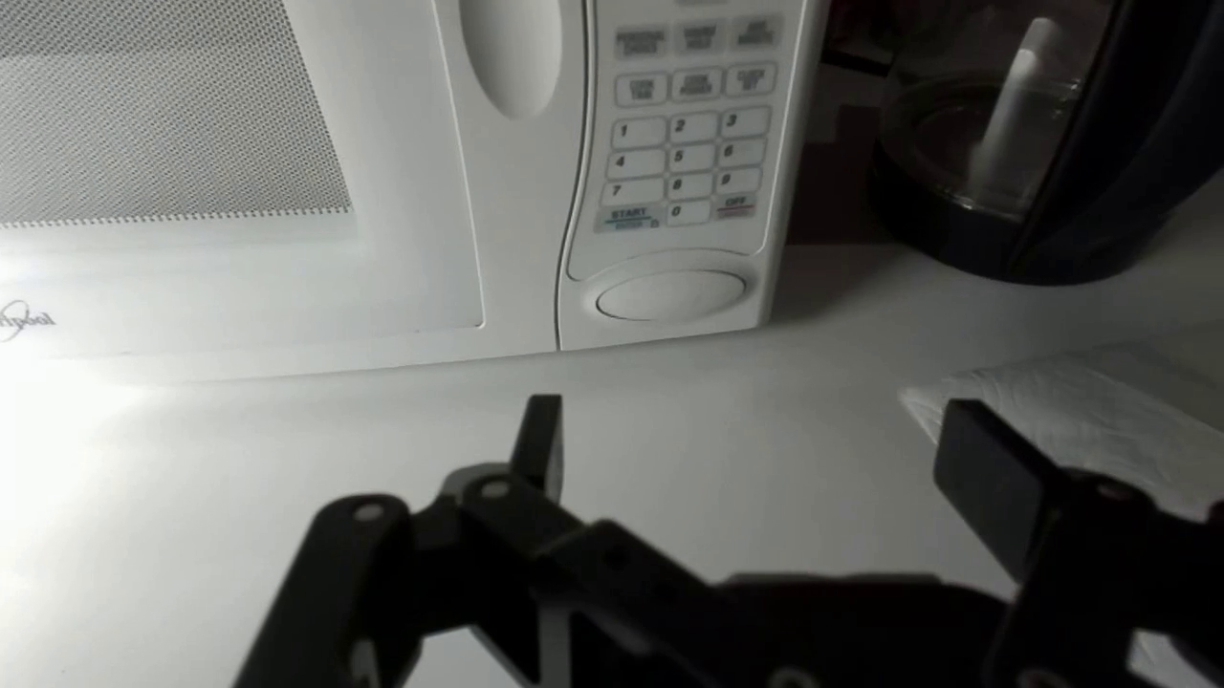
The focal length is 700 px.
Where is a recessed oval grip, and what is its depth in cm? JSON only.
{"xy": [515, 57], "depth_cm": 22.0}
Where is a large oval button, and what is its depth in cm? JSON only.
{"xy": [669, 293], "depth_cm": 30.0}
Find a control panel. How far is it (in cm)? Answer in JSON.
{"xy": [683, 143], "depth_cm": 25.0}
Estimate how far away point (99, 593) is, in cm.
25.9
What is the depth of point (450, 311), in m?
0.294
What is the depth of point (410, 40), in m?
0.213
